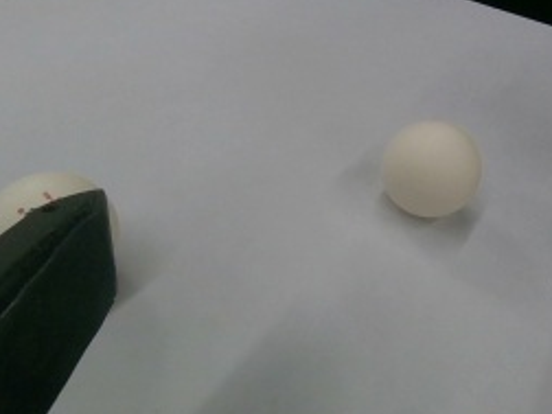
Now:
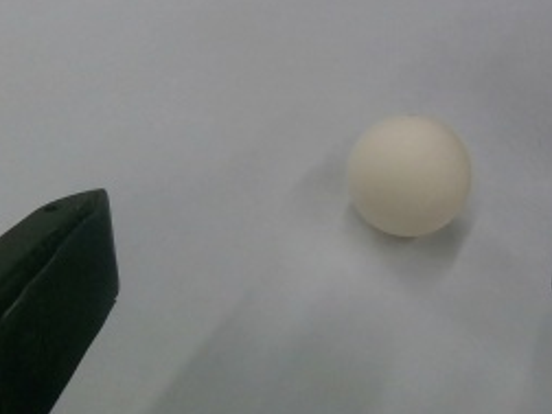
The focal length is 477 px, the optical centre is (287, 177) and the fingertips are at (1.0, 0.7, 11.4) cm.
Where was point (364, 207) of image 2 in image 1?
[395, 193]
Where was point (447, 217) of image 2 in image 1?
[463, 202]
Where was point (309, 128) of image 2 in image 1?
[345, 135]
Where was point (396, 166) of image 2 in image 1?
[423, 158]
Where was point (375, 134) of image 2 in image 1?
[406, 133]
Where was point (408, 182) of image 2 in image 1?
[432, 170]
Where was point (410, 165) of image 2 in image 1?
[434, 156]
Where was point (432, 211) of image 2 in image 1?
[452, 196]
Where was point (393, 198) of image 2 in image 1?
[420, 182]
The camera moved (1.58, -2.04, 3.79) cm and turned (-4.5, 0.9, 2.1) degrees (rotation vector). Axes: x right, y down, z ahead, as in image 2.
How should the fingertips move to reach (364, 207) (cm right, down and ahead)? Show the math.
In image 1: (395, 193)
Lens distortion: small
Corrected for the turn = (395, 193) rotated by (4.5, -0.9, -2.1) degrees = (387, 152)
Shift in y = 152 - 207 = -55 px
Pixels from centre = 152 - 177 = -25 px
Depth = (focal length × move down - pixels from centre × move ahead) / shift = (477 × (-2.04) - (-25) × 3.79) / (-55) = (-973.08 - (-94.75)) / (-55) = -878.33 / (-55) = 16.0 cm
Right of the camera = (x - centre x) × depth / focal length = (364 - 287) × 16.0 / 477 = 2.6 cm
Down from the camera = (y - centre y) × depth / focal length = (207 - 177) × 16.0 / 477 = 1.0 cm
Offset = (right, down, depth) - fingertips = (2.6, 1.0, 16.0) - (1.0, 0.7, 11.4) = (1.6, 0.3, 4.6) cm
Between the fingers? no
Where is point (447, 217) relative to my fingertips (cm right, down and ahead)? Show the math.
In image 1: (463, 202)
Lens distortion: small
Corrected for the turn = (463, 202) rotated by (4.5, -0.9, -2.1) degrees = (455, 158)
Shift in y = 158 - 217 = -59 px
Pixels from centre = 158 - 177 = -19 px
Depth = (focal length × move down - pixels from centre × move ahead) / shift = (477 × (-2.04) - (-19) × 3.79) / (-59) = (-973.08 - (-72.01)) / (-59) = -901.07 / (-59) = 15.3 cm
Right of the camera = (x - centre x) × depth / focal length = (447 - 287) × 15.3 / 477 = 5.1 cm
Down from the camera = (y - centre y) × depth / focal length = (217 - 177) × 15.3 / 477 = 1.3 cm
Offset = (right, down, depth) - fingertips = (5.1, 1.3, 15.3) - (1.0, 0.7, 11.4) = (4.1, 0.6, 3.9) cm
Between the fingers? no
